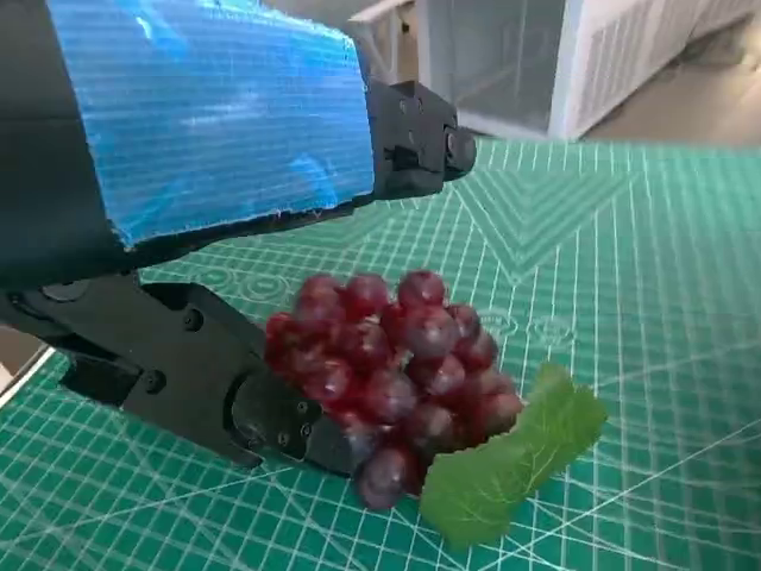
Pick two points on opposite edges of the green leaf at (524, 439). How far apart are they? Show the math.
Physical size ≈ 5.9 cm
Endpoints: (436, 529), (578, 386)
Size in pixels = √((578 - 436)² + (529 - 386)²) = 202 px
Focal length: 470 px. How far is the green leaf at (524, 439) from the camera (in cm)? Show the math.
Distance = focal length × physical size / size in pixels = 470 × 5.9 / 202 = 13.7 cm
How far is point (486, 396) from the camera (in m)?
0.151
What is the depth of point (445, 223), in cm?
27.4
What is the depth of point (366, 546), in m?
0.156
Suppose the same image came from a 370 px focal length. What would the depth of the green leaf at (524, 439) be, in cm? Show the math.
Distance = focal length × physical size / size in pixels = 370 × 5.9 / 202 = 10.8 cm
